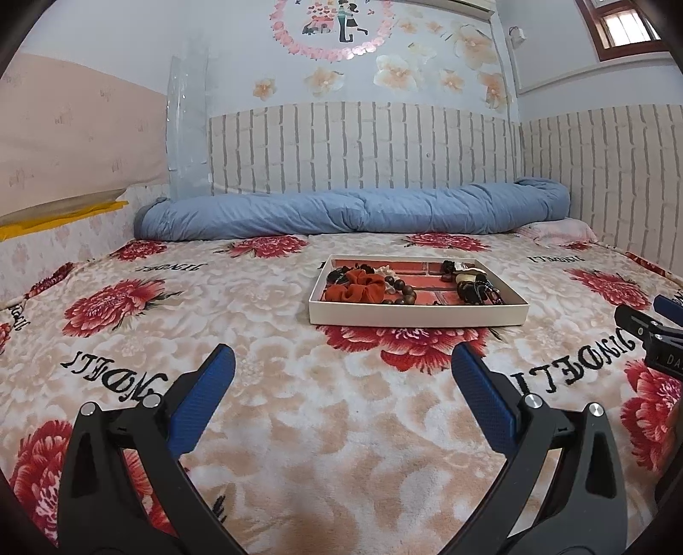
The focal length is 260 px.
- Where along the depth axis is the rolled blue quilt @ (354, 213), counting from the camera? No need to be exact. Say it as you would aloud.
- ninety-three centimetres
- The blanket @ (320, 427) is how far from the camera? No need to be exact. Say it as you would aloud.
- twenty centimetres
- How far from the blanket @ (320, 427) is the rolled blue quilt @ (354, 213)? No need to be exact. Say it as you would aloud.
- eighty-one centimetres
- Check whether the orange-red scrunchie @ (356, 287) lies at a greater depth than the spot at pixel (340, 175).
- no
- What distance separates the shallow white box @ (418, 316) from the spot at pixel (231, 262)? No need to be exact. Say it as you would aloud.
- fifty centimetres
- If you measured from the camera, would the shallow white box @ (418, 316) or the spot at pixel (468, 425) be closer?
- the spot at pixel (468, 425)
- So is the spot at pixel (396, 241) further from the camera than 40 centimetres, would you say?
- yes
